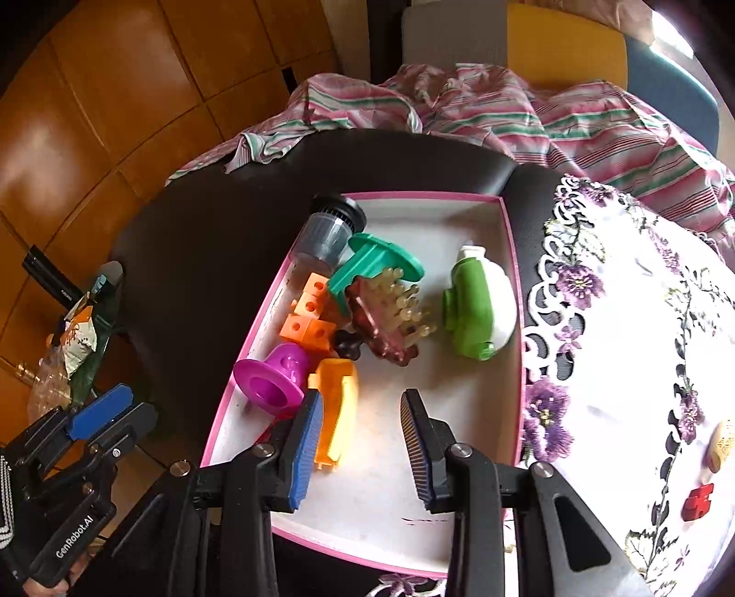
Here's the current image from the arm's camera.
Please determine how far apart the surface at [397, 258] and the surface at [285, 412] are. 5.4 inches.
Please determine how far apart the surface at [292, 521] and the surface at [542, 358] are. 8.3 inches.
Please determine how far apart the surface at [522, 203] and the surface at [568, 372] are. 8.1 inches.
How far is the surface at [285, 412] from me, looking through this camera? 7.1 inches.
